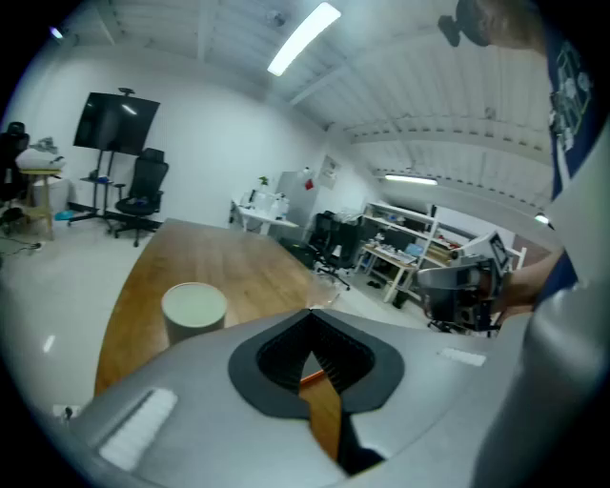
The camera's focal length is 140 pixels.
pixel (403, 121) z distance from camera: 1.6 m
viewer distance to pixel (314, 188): 2.3 m
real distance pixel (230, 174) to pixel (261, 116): 1.1 m
